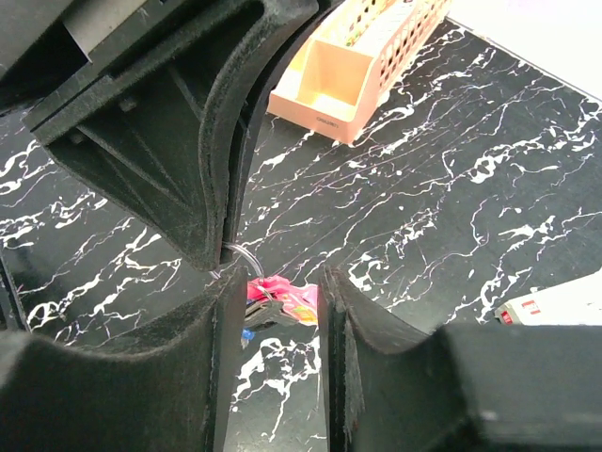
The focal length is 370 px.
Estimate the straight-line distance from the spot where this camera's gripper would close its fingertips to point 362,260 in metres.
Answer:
0.26

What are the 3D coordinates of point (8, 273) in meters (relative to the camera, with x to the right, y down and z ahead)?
(-0.358, 0.054, 0.447)

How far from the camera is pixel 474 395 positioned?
31 millimetres

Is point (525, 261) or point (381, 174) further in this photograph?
point (381, 174)

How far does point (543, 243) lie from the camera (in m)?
0.38

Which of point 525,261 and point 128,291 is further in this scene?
point 128,291

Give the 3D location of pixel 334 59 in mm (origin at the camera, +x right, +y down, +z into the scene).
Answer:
(40, -206, 449)

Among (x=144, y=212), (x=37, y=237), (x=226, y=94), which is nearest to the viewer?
(x=226, y=94)

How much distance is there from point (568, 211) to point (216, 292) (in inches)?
16.84

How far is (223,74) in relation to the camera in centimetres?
8.7

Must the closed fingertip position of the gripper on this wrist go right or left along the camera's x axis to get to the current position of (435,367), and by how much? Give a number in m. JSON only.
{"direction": "right", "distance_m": 0.022}

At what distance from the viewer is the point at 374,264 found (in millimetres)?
396

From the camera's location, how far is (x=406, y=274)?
1.267ft

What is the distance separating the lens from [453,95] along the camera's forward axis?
0.49 m

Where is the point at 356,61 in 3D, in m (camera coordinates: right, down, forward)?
(0.065, -0.197, 0.432)

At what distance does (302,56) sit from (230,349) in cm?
45.7

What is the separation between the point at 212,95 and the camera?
9.3 cm

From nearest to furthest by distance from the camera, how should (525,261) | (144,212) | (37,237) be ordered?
(144,212) < (525,261) < (37,237)

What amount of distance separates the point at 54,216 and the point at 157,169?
0.45 meters

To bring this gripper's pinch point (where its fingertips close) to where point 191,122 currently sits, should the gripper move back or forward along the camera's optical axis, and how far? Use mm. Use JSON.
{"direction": "back", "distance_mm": 36}

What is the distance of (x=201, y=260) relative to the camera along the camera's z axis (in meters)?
0.16

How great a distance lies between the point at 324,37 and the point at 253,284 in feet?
1.26

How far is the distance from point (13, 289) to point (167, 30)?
1.598 ft

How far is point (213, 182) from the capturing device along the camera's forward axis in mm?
121

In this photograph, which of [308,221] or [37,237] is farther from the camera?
[37,237]

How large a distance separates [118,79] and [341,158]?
0.39 m

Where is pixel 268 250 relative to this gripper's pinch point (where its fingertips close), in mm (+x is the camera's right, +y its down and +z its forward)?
(-29, 7, 269)
